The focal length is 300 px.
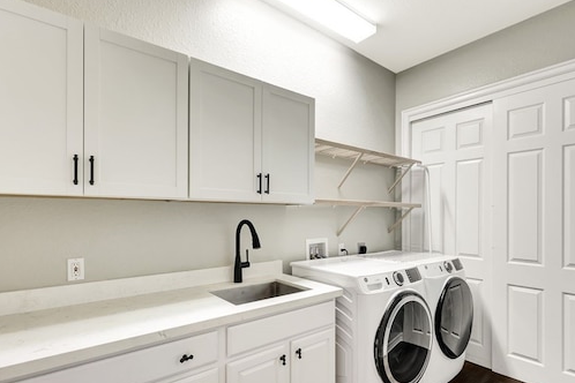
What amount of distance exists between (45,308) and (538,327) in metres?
3.26

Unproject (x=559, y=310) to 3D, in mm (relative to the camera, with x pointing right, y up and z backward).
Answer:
(2030, -895, -2159)

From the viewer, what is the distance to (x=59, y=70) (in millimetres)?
1270

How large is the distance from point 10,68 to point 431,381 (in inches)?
116

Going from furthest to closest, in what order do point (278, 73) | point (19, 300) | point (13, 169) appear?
1. point (278, 73)
2. point (19, 300)
3. point (13, 169)

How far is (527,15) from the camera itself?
245 centimetres

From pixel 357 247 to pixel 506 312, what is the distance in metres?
1.32

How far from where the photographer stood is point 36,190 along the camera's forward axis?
3.93ft

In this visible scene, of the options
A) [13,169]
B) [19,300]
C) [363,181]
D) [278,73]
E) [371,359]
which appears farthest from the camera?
[363,181]

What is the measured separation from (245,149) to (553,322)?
8.53 feet

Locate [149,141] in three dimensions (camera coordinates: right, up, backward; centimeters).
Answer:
(-66, 23, -146)

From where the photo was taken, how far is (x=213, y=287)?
1.84 meters

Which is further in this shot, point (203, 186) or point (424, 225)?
point (424, 225)

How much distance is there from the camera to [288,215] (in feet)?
7.77

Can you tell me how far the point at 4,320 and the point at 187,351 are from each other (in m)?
0.80

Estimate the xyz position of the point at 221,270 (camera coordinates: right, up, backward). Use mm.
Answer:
(-439, -529, -1973)

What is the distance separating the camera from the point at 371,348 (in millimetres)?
1730

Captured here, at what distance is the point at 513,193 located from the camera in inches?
97.4

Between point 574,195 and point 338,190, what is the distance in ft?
5.67

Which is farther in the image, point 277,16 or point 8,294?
point 277,16

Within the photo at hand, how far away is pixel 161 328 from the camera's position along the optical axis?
1189 mm

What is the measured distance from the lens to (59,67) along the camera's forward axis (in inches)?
50.1

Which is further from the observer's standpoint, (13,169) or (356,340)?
(356,340)
